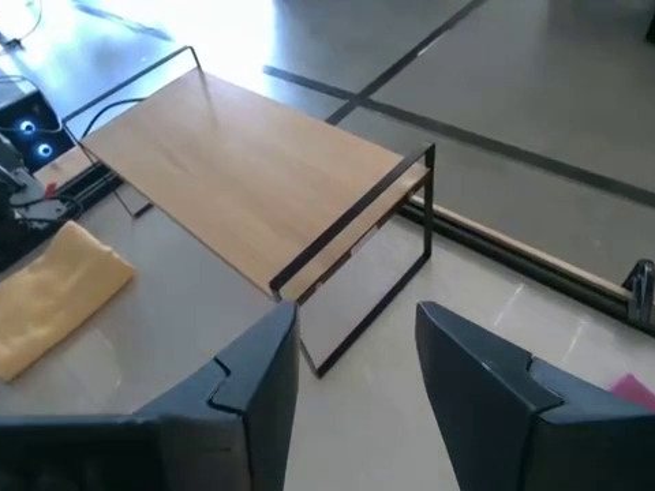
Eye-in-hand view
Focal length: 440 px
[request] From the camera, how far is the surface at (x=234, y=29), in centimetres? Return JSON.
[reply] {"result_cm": 315.9}
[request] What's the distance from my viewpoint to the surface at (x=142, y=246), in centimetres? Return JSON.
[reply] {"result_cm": 64.4}
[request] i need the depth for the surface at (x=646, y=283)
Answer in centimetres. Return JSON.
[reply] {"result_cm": 45.4}
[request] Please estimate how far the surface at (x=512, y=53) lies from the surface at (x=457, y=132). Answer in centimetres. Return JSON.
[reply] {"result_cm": 74.2}
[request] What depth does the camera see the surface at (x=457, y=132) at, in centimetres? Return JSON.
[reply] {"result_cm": 204.6}
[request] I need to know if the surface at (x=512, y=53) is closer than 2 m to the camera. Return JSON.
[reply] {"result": false}
